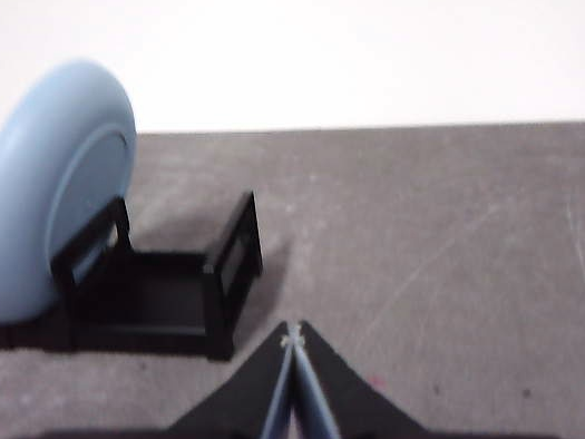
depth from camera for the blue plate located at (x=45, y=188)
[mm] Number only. 294
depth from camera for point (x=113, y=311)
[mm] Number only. 393
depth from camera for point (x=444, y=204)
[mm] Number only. 527
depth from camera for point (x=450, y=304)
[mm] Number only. 379
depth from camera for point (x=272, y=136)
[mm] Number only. 762
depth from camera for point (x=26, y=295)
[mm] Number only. 323
